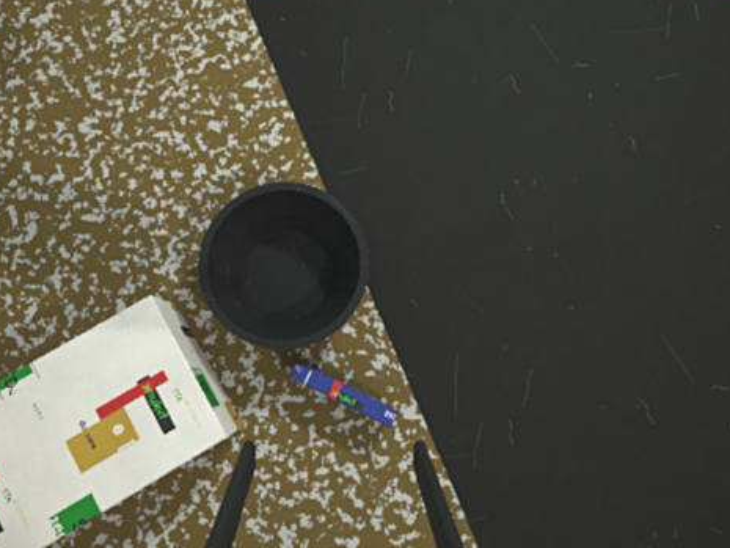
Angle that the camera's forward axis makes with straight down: 10°
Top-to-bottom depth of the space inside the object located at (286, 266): 3.4 centimeters
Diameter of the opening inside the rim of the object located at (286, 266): 8.2 centimeters
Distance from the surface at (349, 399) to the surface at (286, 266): 8.6 centimeters
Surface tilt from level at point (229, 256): 63°
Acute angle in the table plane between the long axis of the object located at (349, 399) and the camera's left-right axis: 26°
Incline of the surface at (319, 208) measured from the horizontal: 71°
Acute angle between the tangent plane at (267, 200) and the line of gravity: 18°
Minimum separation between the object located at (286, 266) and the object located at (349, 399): 1.0 centimeters
